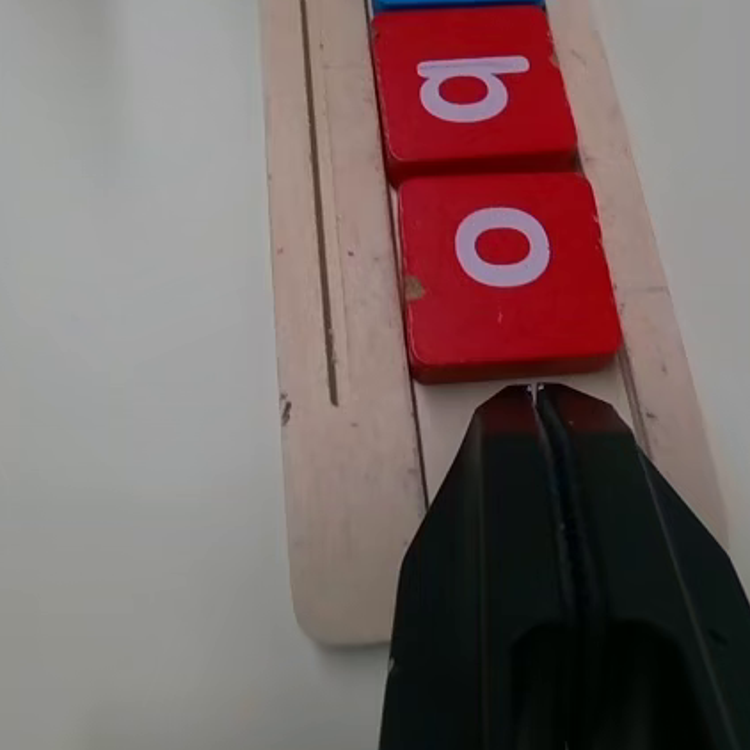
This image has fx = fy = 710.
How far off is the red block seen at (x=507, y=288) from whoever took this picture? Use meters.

~0.099 m

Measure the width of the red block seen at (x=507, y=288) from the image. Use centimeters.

~2.9 cm

